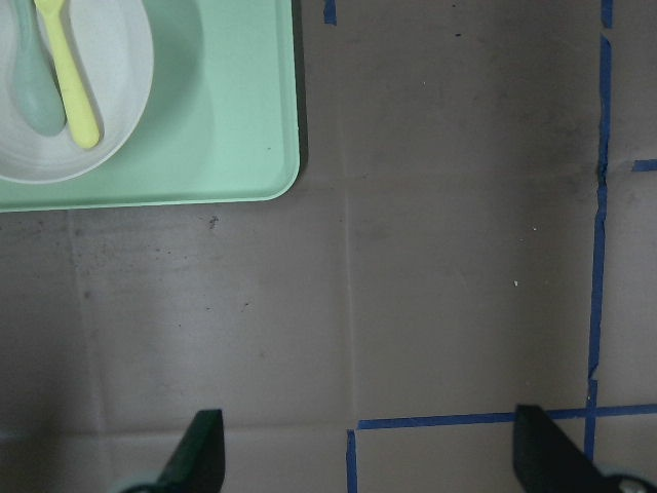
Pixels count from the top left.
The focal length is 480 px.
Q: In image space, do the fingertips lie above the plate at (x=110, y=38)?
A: no
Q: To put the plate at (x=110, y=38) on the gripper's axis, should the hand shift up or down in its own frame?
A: up
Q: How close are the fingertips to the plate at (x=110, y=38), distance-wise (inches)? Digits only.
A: 15.4
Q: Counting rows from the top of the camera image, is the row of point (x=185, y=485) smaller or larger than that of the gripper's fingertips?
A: larger
